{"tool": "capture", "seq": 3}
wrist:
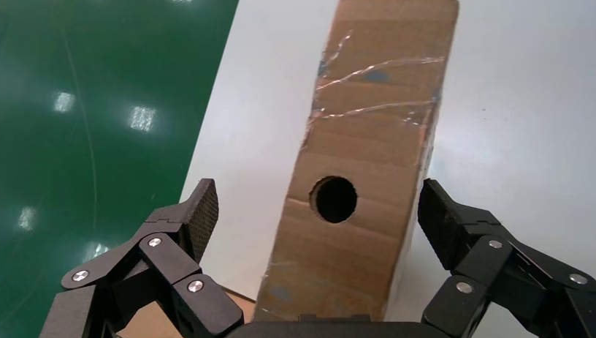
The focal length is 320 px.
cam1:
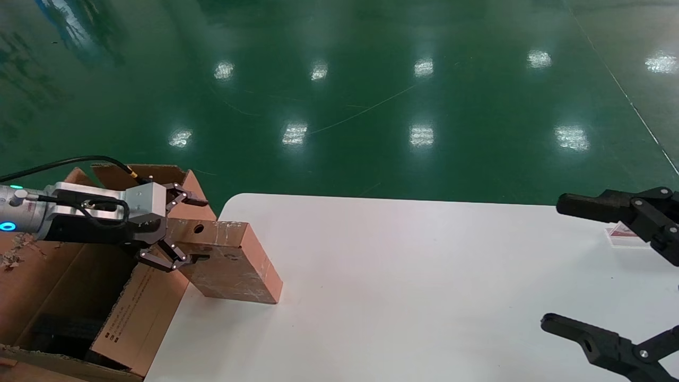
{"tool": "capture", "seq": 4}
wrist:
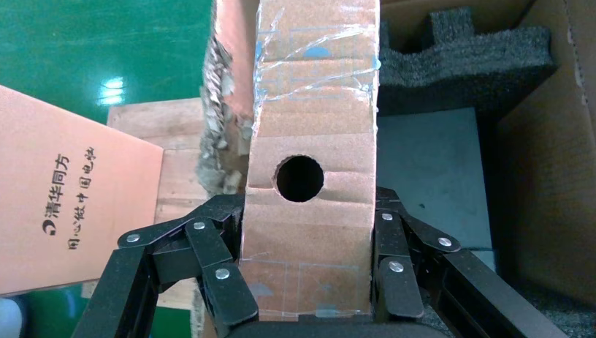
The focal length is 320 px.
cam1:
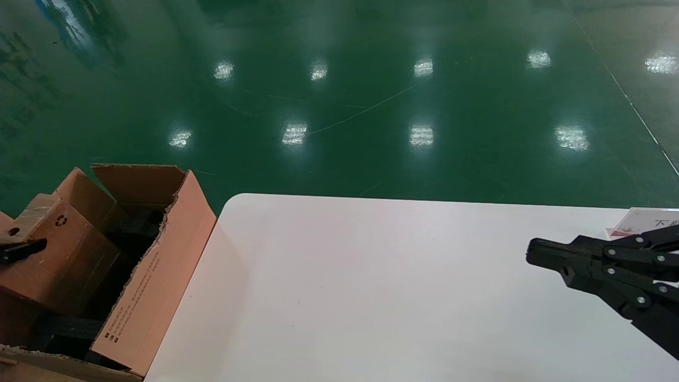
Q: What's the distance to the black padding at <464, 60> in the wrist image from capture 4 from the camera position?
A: 31.7 centimetres
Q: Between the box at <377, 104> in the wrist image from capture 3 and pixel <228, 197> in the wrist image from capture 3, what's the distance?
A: 29.0 centimetres
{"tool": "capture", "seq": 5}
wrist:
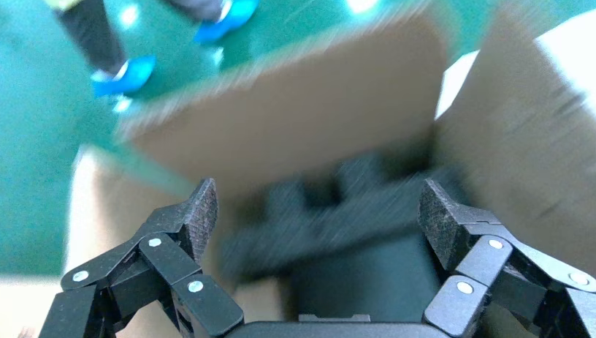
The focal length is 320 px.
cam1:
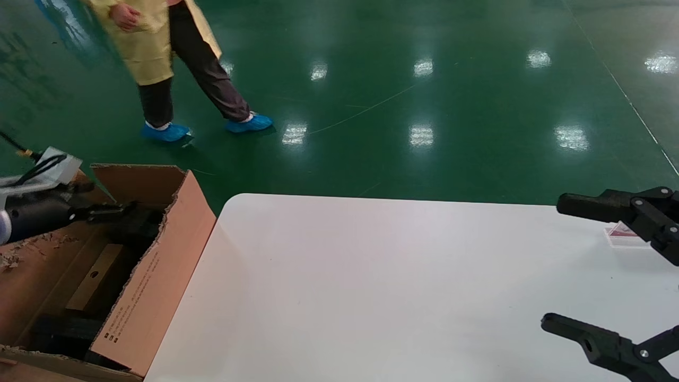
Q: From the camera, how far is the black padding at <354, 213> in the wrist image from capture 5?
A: 30.5 centimetres
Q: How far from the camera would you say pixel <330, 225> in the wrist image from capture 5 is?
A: 31.4 centimetres
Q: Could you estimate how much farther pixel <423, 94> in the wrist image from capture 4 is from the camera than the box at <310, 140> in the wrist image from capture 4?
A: 22.9 centimetres
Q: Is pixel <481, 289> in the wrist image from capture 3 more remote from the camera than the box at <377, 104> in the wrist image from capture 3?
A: nope
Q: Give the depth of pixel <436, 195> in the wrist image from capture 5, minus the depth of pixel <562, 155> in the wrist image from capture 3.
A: -13.8 centimetres
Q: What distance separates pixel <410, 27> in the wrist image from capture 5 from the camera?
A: 22.3 centimetres
